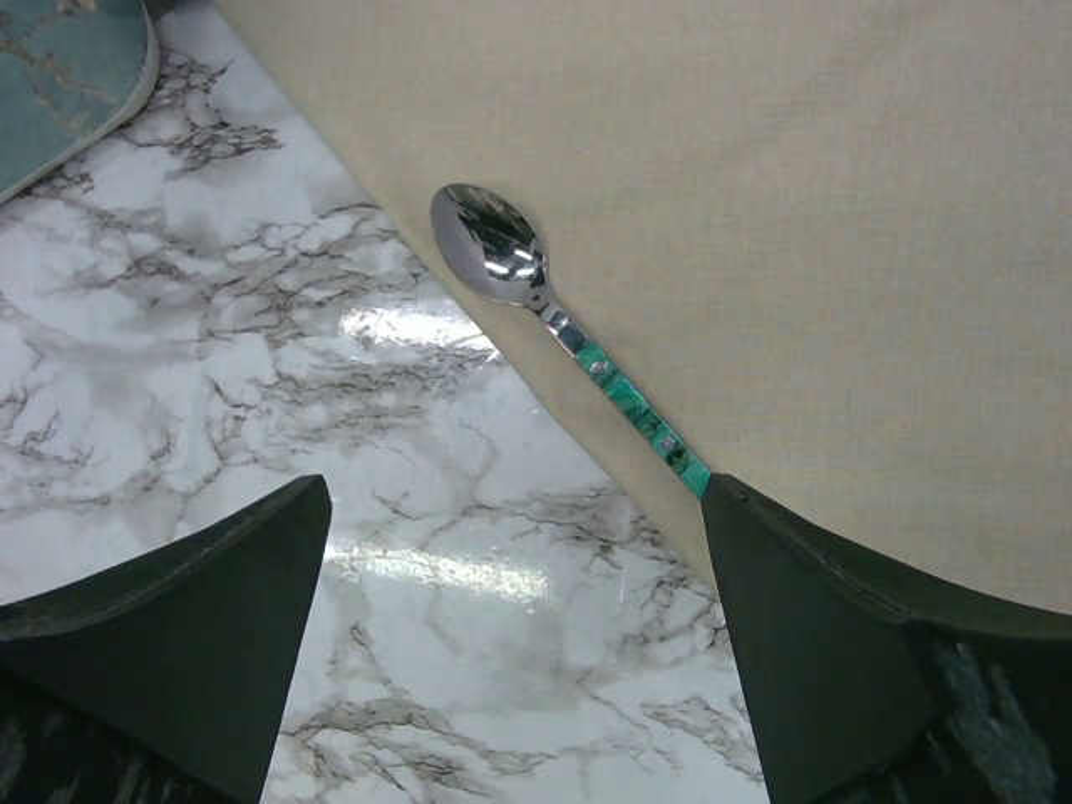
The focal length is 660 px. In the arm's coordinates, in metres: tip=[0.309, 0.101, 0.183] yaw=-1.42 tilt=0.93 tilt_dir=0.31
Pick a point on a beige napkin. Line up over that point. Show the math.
Beige napkin: pixel (798, 205)
Going straight down, the gripper lands at: (604, 461)
Gap right in the image ~ 0.090 m
Gap up in the image ~ 0.114 m
Image right, in the arm's axes = (cos(yaw), sin(yaw)) = (cos(-1.42), sin(-1.42)) = (0.150, -0.989)
Image up, in the arm's axes = (-sin(yaw), cos(yaw)) = (0.989, 0.150)
Move = gap right * image right + gap up * image up = 0.090 * (0.150, -0.989) + 0.114 * (0.989, 0.150) = (0.126, -0.072) m
New position = tip + move = (0.309, 0.101) + (0.126, -0.072) = (0.435, 0.029) m
Length of the move = sqrt(0.126**2 + (-0.072)**2) = 0.145 m
Lined up already (within 0.02 m)? 0.145 >= 0.02, so no
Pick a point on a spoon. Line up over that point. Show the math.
Spoon: pixel (489, 243)
Going straight down, the gripper lands at: (604, 461)
Gap right in the image ~ -0.046 m
Gap up in the image ~ 0.100 m
Image right, in the arm's axes = (cos(yaw), sin(yaw)) = (cos(-1.42), sin(-1.42)) = (0.150, -0.989)
Image up, in the arm's axes = (-sin(yaw), cos(yaw)) = (0.989, 0.150)
Move = gap right * image right + gap up * image up = -0.046 * (0.150, -0.989) + 0.100 * (0.989, 0.150) = (0.092, 0.060) m
New position = tip + move = (0.309, 0.101) + (0.092, 0.060) = (0.401, 0.161) m
Length of the move = sqrt(0.092**2 + 0.060**2) = 0.110 m
Lined up already (within 0.02 m)? 0.110 >= 0.02, so no
